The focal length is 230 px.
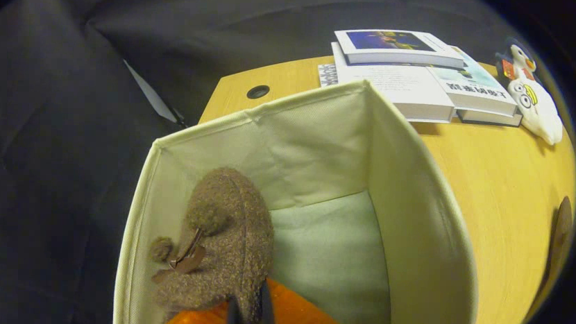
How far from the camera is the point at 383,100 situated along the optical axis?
14.0 centimetres

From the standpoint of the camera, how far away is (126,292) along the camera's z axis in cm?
9.9

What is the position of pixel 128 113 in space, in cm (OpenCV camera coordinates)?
(-51.4, -21.2, 61.2)

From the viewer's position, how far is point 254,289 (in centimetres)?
10.4

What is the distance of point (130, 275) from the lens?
109mm

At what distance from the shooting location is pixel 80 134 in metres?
0.44

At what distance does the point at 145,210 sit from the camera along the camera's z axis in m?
0.15

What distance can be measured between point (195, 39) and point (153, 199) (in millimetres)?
630

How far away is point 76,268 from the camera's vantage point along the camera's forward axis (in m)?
0.34

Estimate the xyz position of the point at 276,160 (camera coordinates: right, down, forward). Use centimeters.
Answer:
(-1.0, -0.2, 21.0)

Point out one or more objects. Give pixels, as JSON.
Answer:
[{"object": "light wooden tabletop", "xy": [490, 179]}]

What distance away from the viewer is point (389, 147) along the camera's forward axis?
6.15 inches

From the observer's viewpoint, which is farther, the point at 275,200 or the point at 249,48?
the point at 249,48

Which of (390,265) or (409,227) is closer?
(409,227)

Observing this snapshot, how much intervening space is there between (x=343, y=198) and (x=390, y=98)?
0.16 meters

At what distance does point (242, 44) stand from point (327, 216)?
59.1 cm

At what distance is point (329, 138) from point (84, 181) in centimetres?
65.2

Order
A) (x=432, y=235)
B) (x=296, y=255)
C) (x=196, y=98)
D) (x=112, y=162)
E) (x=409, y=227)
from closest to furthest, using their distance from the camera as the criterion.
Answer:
(x=432, y=235) < (x=409, y=227) < (x=296, y=255) < (x=112, y=162) < (x=196, y=98)
